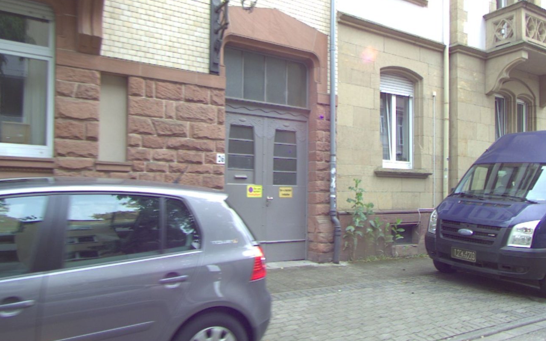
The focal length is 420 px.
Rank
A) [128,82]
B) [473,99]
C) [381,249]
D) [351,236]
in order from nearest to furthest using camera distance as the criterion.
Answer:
[128,82], [351,236], [381,249], [473,99]

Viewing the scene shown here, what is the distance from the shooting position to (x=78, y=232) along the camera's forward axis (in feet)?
12.3

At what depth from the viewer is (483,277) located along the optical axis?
282 inches

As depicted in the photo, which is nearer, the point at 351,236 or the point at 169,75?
the point at 169,75

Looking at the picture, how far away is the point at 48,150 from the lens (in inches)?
218

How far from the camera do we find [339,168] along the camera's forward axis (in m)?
8.10

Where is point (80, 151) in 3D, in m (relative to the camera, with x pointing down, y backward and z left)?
(-0.25, -5.55, 2.60)

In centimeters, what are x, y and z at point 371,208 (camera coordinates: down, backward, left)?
(75, -852, -197)

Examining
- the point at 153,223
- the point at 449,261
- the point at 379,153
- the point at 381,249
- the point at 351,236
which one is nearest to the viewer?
the point at 153,223

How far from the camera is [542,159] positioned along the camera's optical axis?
271 inches

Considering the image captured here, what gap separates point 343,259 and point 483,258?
7.96 feet

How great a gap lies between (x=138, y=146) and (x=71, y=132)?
925 mm

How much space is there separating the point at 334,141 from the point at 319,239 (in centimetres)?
180

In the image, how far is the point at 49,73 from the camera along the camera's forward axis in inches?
218

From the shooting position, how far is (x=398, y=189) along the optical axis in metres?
9.08

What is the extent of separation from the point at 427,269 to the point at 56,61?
665 centimetres

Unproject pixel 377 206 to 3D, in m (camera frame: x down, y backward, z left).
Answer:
(0.71, -8.66, -2.11)

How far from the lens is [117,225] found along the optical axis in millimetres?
3961

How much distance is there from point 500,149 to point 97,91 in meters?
6.73

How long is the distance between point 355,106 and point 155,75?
4.04m

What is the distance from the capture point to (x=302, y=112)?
7.95 m

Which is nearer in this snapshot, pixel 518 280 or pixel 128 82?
pixel 128 82

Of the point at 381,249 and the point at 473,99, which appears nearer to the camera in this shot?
the point at 381,249
